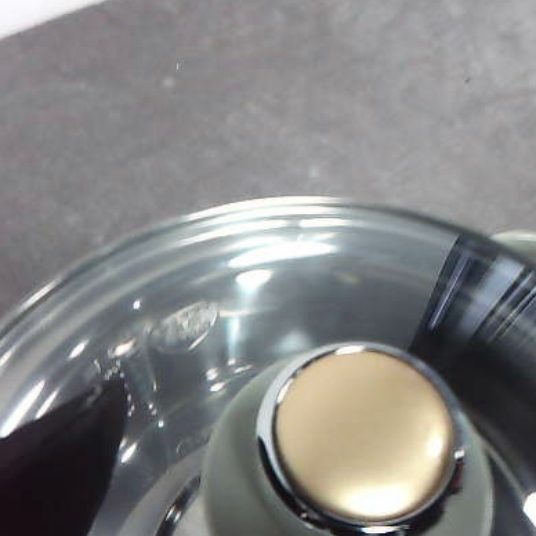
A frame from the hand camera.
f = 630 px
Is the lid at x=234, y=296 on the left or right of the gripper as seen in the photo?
Left.

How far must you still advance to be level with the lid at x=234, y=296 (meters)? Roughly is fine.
0.11 m.

